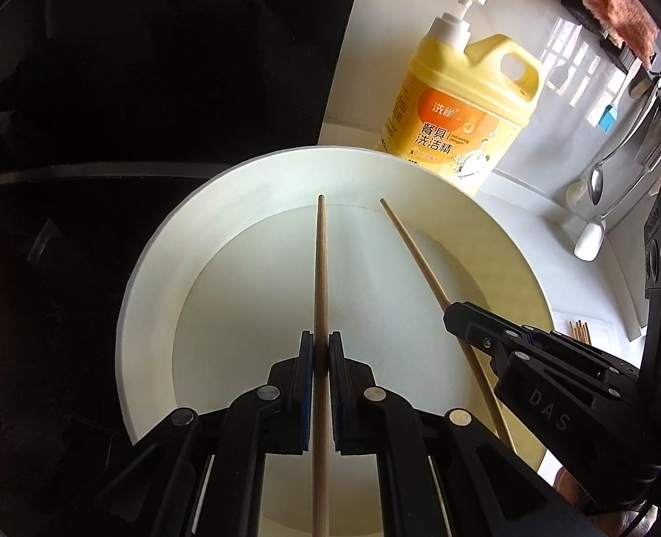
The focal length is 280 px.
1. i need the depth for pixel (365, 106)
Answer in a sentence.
The camera sees pixel (365, 106) at a depth of 289 mm.
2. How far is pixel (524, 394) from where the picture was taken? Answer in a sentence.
Pixel (524, 394) is at a depth of 73 mm.
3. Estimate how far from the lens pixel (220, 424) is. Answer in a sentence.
Pixel (220, 424) has a depth from the camera of 67 mm.
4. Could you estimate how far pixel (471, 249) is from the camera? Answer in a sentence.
Seen from the camera, pixel (471, 249) lies at a depth of 232 mm.
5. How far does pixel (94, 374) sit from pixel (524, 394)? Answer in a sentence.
The estimated distance from pixel (94, 374) to pixel (524, 394) is 235 mm.
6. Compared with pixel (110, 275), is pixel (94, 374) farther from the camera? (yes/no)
no
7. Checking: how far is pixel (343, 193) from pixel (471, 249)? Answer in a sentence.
The segment joining pixel (343, 193) and pixel (471, 249) has a length of 128 mm.
